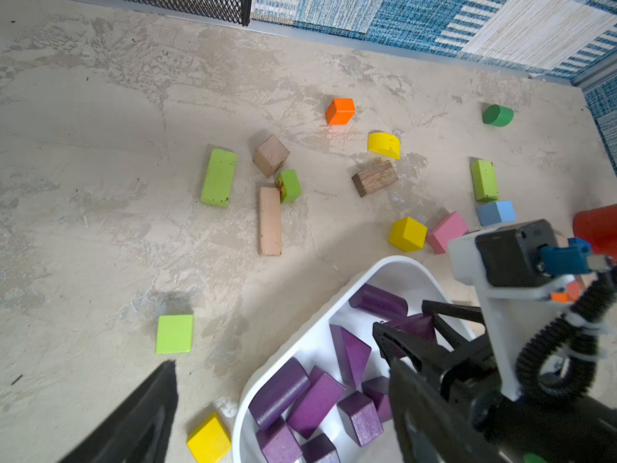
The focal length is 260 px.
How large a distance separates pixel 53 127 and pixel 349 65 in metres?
0.389

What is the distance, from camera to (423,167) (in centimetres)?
40.3

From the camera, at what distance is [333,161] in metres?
0.351

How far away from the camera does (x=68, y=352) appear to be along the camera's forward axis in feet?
0.696

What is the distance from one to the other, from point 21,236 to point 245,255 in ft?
0.680

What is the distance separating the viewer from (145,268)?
246mm

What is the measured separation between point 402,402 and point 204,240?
23.7 centimetres

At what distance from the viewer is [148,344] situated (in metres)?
0.234

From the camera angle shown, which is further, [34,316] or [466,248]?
[34,316]

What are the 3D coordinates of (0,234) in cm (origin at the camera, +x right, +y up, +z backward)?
(-28.3, -0.2, -21.1)

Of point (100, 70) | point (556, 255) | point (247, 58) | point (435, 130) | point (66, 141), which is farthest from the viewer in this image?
point (435, 130)

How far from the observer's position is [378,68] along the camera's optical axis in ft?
1.375

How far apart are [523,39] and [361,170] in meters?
0.449

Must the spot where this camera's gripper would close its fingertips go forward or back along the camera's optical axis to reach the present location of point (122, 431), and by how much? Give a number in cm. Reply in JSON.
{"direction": "back", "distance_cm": 3.5}

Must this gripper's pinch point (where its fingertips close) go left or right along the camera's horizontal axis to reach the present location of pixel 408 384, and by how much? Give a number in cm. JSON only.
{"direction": "right", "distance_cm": 4.0}

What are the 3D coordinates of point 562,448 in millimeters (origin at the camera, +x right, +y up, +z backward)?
(125, -100, -144)

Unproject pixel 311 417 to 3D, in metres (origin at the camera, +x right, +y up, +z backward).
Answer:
(0.001, -0.170, -0.259)

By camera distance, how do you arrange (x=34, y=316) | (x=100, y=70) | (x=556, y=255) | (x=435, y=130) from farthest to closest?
(x=435, y=130), (x=100, y=70), (x=34, y=316), (x=556, y=255)

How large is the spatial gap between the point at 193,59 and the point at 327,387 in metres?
0.390

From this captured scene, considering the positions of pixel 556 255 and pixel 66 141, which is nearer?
pixel 556 255

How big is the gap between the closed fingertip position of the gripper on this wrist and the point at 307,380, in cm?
17.4

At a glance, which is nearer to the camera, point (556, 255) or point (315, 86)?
point (556, 255)

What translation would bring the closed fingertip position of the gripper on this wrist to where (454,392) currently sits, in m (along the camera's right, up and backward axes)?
(0.095, -0.043, -0.071)

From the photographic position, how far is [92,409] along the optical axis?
0.689 feet

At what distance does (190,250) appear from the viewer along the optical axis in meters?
0.265

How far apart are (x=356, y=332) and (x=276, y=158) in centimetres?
20.9

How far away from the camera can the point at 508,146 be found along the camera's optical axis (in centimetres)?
48.1
